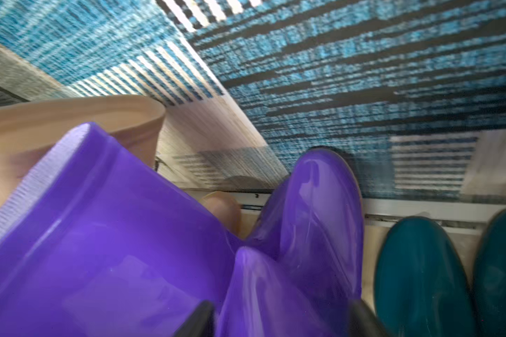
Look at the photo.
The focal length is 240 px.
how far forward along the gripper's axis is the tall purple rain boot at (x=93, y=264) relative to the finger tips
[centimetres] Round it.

3

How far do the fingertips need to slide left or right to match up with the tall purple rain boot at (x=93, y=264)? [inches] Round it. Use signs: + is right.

-4

